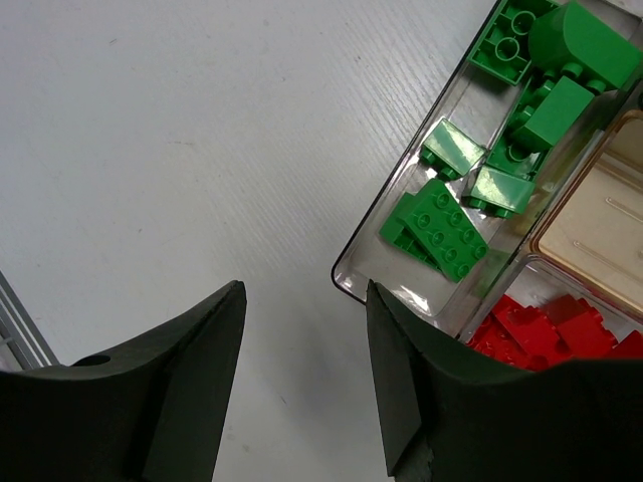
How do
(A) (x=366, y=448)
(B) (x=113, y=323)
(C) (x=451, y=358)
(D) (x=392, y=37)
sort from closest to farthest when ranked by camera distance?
(C) (x=451, y=358) < (D) (x=392, y=37) < (A) (x=366, y=448) < (B) (x=113, y=323)

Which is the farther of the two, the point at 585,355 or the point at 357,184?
the point at 357,184

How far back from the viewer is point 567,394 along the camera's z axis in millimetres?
35

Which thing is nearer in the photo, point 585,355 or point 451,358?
point 451,358

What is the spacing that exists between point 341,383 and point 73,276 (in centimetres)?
23.5

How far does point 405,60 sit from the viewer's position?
258mm

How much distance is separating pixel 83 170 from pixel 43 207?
0.165ft

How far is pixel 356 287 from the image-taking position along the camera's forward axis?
0.28 metres

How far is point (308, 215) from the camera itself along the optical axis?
0.919ft

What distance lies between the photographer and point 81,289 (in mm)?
323

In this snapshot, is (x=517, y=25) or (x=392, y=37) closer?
(x=517, y=25)

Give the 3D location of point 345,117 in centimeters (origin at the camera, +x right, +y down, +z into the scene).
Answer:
(1.6, -8.8, 26.9)

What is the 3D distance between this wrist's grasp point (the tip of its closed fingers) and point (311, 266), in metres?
0.13

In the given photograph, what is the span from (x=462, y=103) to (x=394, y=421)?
0.22m

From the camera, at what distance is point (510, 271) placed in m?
0.20

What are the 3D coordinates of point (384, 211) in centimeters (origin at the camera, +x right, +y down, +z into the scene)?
(4.3, -2.4, 26.9)

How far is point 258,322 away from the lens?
0.29 metres

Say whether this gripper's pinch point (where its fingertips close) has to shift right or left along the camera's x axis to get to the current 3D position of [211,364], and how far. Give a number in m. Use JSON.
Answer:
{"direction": "left", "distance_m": 0.023}

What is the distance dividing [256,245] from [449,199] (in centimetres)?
14.0

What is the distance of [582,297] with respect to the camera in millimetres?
238

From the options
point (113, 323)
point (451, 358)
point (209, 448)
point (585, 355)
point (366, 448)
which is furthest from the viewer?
point (113, 323)

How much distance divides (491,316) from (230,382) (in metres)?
0.16

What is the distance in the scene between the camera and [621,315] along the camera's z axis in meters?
0.25

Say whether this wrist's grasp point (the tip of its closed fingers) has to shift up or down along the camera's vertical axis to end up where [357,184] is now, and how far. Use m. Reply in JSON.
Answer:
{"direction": "up", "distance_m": 0.060}

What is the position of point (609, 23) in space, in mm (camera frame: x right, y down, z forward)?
(173, -134, 235)

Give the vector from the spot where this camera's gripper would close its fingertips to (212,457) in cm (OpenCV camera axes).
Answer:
(-2.4, 4.2, -4.1)

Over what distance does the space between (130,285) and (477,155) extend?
0.27 metres
